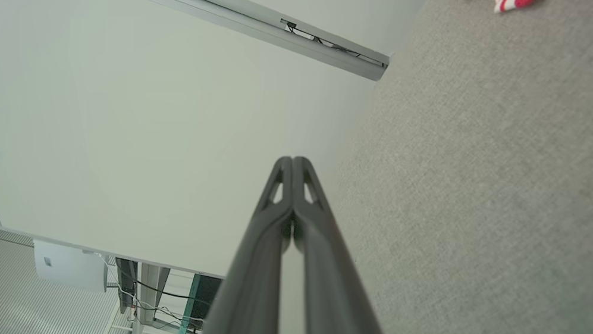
For this image, is the camera closer to the point at 180,51 or not, when compared with the point at 59,146? yes
How far away from the viewer does the point at 355,90 sit? Answer in a sentence. The distance between the lens and the point at 355,90 is 27.9 inches.
how far away is the point at 94,237 from the camera in this shot
Answer in a sentence. The point at 94,237 appears at a camera distance of 42.7 inches.
Depth estimate for the point at 13,43, please. Answer in a sentence. Along the camera's viewing axis, the point at 13,43 is 24.8 inches out.
